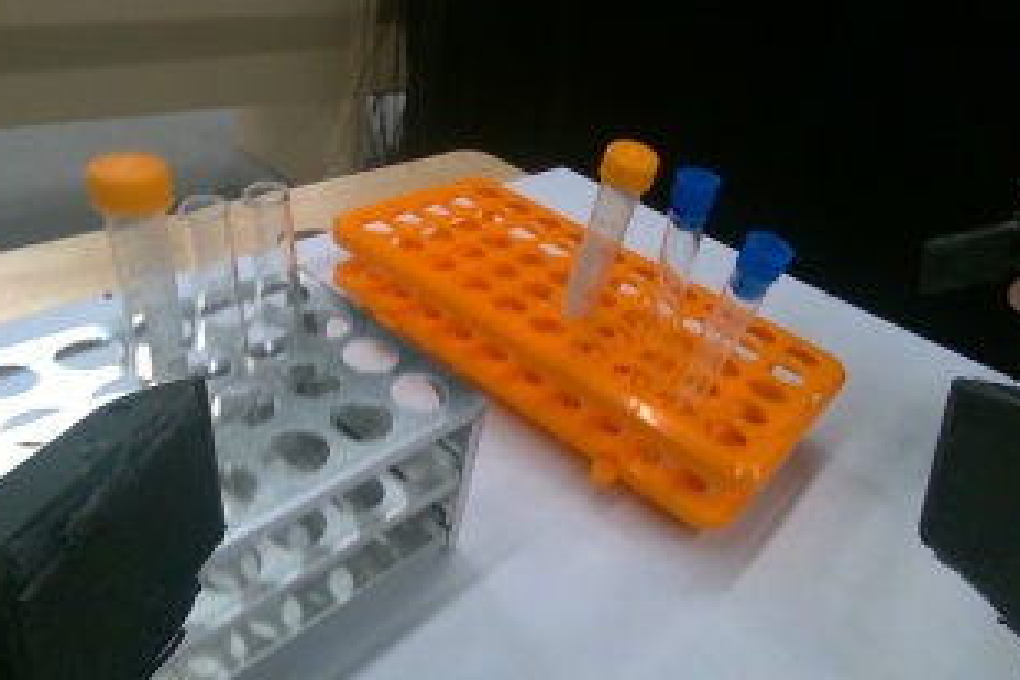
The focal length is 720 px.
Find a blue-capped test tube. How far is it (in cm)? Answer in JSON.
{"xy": [764, 255], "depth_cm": 23.7}
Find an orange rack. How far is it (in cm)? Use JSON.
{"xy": [457, 265], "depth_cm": 35.2}
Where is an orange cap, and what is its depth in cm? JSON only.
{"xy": [127, 176], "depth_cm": 19.1}
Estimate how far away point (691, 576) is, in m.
0.286
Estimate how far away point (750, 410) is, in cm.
30.4
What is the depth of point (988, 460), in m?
0.085
